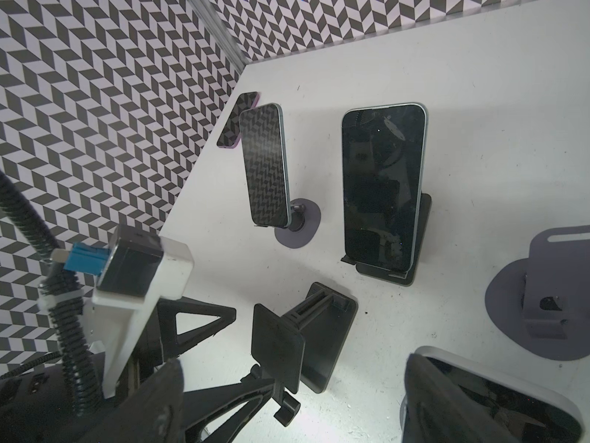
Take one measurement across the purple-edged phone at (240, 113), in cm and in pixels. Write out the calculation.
Actual size ≈ 15.2 cm
Edges: (224, 148), (251, 92)
Apparent size = √((251 − 224)² + (148 − 92)²) = 62 px
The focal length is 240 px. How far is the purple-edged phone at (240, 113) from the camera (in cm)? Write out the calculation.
Depth = focal length × actual size / apparent size = 240 × 15.2 / 62 = 58.8 cm
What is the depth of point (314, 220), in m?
0.391
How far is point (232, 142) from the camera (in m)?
0.578
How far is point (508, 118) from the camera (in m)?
0.303
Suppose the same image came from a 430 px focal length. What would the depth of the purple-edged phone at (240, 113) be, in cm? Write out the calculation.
Depth = focal length × actual size / apparent size = 430 × 15.2 / 62 = 105.4 cm
